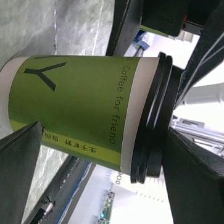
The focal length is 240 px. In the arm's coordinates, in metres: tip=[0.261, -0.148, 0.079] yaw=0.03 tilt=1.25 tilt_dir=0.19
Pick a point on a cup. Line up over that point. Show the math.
Cup: pixel (78, 108)
Going straight down, the gripper lands at: (27, 110)
Error right in the image ≈ 0.001 m
Error up in the image ≈ 0.012 m
Image right, in the arm's axes = (cos(yaw), sin(yaw)) = (cos(0.03), sin(0.03)) = (1.000, 0.030)
Image up, in the arm's axes = (-sin(yaw), cos(yaw)) = (-0.030, 1.000)
Move = error right · image right + error up · image up = 0.001 · (1.000, 0.030) + 0.012 · (-0.030, 1.000) = (0.001, 0.012) m
Target = tip + move = (0.261, -0.148) + (0.001, 0.012) = (0.262, -0.136) m
Distance to move = √(0.001² + 0.012²) = 0.012 m
Already lined up (within 0.02 m)? 0.012 < 0.02, so yes
